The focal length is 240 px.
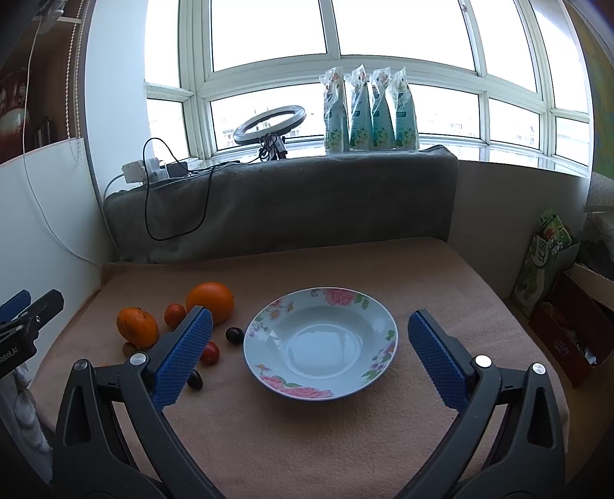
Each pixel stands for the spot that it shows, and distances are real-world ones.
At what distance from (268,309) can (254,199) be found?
0.205 m

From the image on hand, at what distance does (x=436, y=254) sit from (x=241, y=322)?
37.4 cm

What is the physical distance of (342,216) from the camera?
1.466 feet

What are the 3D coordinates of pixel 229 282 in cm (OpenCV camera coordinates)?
(-14.8, 7.5, 42.1)

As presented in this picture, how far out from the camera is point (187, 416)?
0.603 ft

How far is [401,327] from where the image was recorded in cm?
28.2

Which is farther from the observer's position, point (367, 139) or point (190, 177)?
point (367, 139)

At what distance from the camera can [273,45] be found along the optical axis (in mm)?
866

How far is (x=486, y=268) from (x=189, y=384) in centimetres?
70.1

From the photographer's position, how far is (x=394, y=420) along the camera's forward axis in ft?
0.559

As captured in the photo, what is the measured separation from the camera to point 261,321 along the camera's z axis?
292mm

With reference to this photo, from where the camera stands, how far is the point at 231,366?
0.838 feet

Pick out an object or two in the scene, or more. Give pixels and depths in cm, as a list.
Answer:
- white floral-rimmed ceramic plate (299, 388): 20.3 cm
- grey blanket (288, 203): 42.6 cm

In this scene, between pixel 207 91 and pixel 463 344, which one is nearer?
pixel 463 344

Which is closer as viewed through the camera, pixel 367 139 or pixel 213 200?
pixel 213 200

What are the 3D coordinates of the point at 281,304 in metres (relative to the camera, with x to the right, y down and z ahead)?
(-0.037, 0.087, 0.321)

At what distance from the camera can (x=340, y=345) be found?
0.271m

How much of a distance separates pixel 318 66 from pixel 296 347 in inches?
45.55
